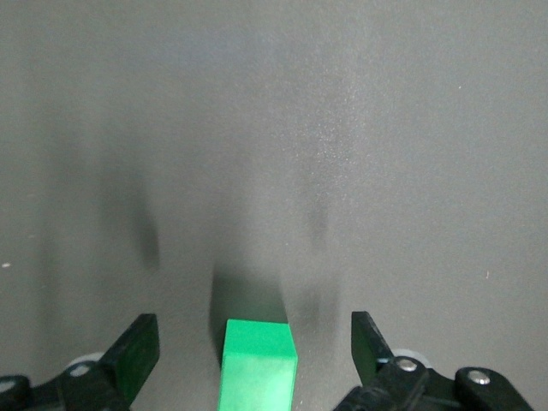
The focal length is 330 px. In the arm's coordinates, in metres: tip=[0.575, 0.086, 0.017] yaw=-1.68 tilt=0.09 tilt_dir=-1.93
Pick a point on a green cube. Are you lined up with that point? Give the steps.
Green cube: at (259, 353)
Spot straight below the gripper: (255, 334)
Offset right in the picture ~ 0.001 m
Offset up in the picture ~ -0.004 m
Picture right, in the arm's axes = (cos(yaw), sin(yaw)) = (cos(-1.68), sin(-1.68)) = (-0.109, -0.994)
Picture up, in the arm's axes = (-sin(yaw), cos(yaw)) = (0.994, -0.109)
Move = offset right * picture right + offset up * picture up = 0.001 * (-0.109, -0.994) + (-0.004) * (0.994, -0.109) = (-0.004, -0.001) m
Target = tip + move = (0.575, 0.086) + (-0.004, -0.001) = (0.571, 0.085) m
Length of the move = sqrt((-0.004)**2 + (-0.001)**2) = 0.004 m
Lined up (within 0.02 m)? 0.004 < 0.02, so yes
